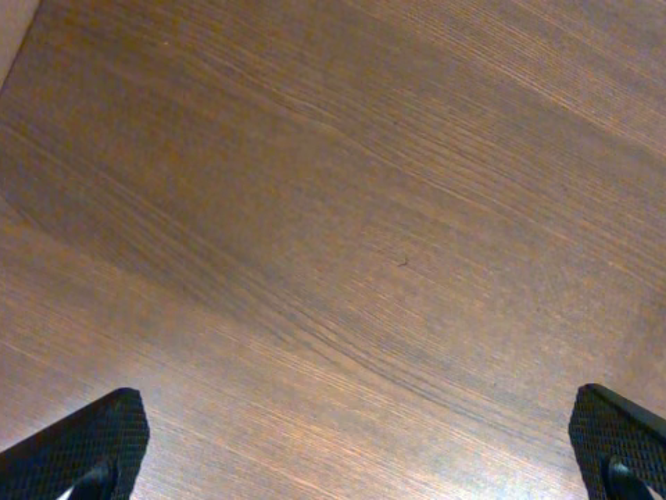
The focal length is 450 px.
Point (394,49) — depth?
36.7 cm
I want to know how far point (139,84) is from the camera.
37.7 cm
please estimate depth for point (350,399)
37.1 cm
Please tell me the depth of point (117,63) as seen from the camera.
37.8 cm
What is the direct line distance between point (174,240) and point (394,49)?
23.9 cm
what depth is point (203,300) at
37.6 cm
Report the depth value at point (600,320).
36.1 cm
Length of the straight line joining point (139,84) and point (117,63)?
2.5 cm
